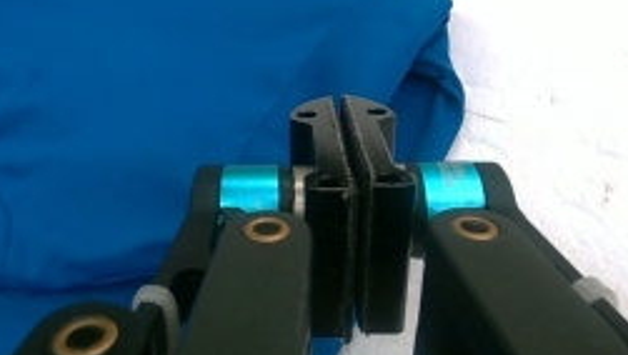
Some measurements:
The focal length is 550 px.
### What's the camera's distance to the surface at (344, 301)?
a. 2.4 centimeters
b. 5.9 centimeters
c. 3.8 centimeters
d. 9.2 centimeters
d.

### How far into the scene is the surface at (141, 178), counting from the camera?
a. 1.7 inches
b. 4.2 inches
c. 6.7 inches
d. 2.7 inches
c.

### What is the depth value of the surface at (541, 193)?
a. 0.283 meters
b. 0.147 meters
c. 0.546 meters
b.

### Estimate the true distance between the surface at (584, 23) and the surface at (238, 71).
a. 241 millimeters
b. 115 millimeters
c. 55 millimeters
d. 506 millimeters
b.

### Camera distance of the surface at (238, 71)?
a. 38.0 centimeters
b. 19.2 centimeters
b.

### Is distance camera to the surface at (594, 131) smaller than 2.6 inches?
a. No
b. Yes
a.

